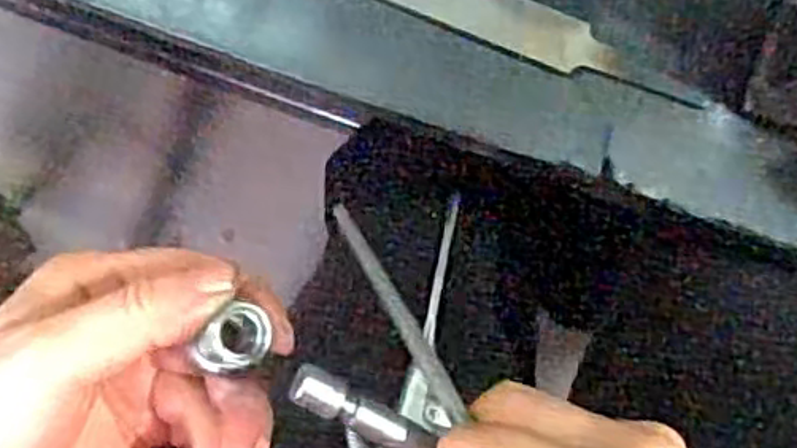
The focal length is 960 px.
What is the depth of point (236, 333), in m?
0.276
